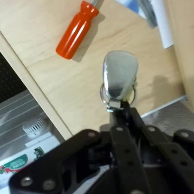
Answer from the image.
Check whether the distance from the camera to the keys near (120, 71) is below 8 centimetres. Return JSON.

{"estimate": false}

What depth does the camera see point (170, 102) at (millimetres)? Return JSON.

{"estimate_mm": 431}

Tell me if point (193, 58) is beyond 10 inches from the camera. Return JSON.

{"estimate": true}

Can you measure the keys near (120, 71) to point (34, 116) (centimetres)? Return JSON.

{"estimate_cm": 44}

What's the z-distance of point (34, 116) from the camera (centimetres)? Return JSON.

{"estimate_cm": 55}

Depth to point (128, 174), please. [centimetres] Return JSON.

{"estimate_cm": 8}

